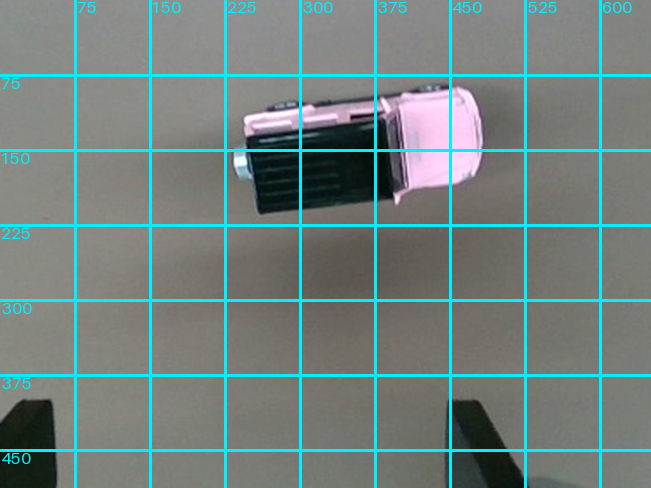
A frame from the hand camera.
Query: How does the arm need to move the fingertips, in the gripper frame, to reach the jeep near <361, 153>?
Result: Move 0.044 m to the right, 0.051 m up and 0.177 m forward.
